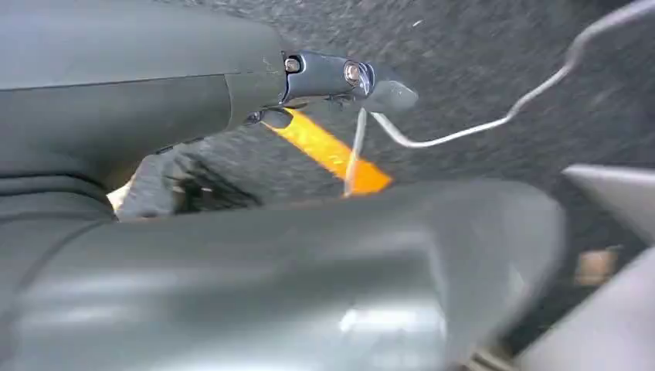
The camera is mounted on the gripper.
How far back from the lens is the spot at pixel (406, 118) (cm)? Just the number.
75.1
